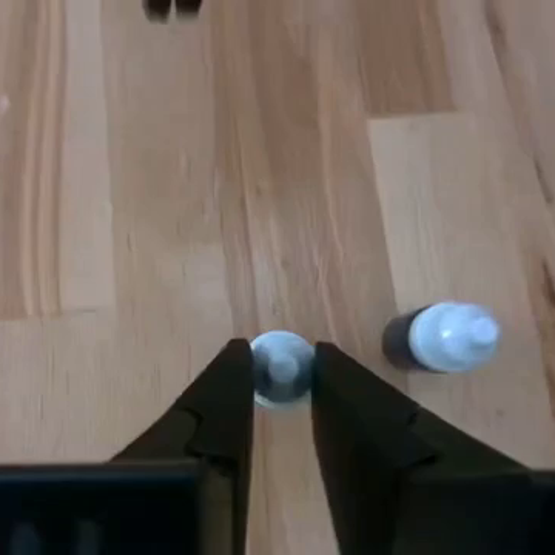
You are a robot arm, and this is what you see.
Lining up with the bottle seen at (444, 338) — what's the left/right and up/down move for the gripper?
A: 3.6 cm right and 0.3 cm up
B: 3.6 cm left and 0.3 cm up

A

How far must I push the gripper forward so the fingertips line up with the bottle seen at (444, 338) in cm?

0.9 cm

